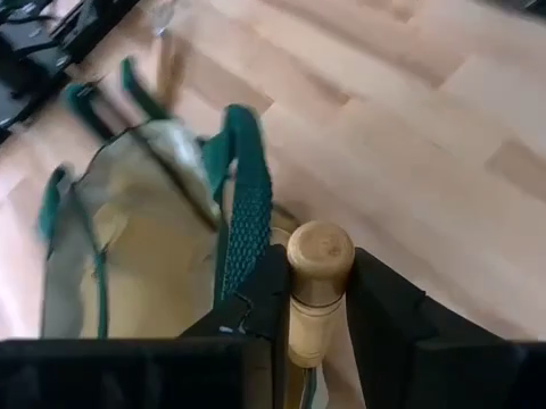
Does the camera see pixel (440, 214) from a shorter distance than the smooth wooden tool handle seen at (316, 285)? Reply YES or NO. NO
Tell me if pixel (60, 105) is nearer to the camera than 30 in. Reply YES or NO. YES
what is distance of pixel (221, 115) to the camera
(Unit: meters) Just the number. 0.397
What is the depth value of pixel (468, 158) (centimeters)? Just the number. 28.2
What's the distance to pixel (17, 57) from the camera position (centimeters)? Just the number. 49.2
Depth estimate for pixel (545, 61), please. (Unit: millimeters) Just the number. 286
